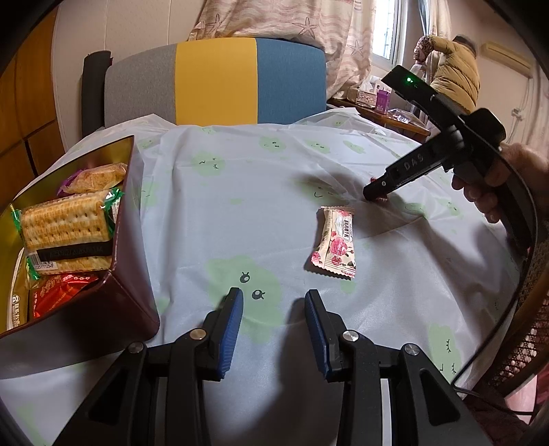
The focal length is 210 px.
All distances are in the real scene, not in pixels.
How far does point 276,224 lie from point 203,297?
0.090 m

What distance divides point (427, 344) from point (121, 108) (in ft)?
3.862

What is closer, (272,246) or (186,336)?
(186,336)

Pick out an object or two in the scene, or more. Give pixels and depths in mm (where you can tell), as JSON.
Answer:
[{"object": "red candy", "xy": [380, 199], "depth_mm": 233}, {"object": "crackers", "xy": [65, 233]}, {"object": "whole snack box", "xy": [127, 213], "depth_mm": 110}]

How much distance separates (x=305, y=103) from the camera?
35.15 inches

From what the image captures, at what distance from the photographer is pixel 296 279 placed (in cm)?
14.0

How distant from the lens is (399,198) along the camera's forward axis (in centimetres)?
24.6

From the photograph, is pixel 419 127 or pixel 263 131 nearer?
pixel 263 131

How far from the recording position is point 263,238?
16.7 cm

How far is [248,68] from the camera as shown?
2.389ft

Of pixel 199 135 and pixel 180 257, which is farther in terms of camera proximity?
pixel 199 135

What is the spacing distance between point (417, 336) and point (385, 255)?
0.248 feet

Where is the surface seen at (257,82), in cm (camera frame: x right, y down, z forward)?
(-7.2, -72.6, 77.8)

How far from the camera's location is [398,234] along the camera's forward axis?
0.186 m

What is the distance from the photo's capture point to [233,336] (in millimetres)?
91

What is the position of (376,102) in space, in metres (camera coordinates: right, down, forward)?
(0.576, -0.759, 0.880)

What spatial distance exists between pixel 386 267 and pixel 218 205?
0.160 metres

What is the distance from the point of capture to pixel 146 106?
68.1cm
